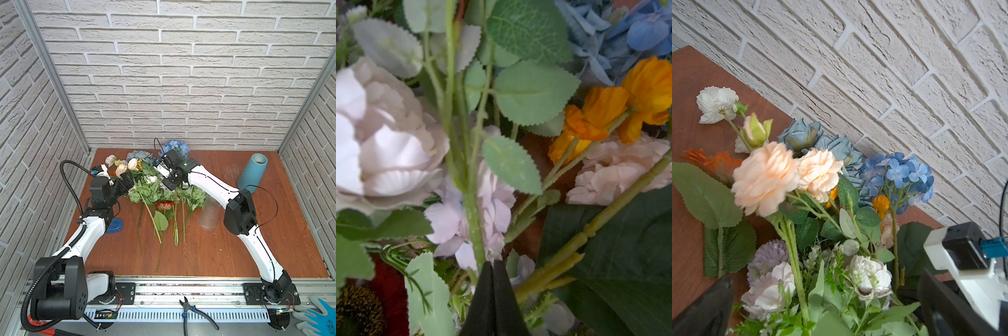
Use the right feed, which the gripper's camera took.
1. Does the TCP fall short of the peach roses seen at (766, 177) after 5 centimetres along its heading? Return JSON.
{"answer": true}
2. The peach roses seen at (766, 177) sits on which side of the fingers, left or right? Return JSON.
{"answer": "left"}
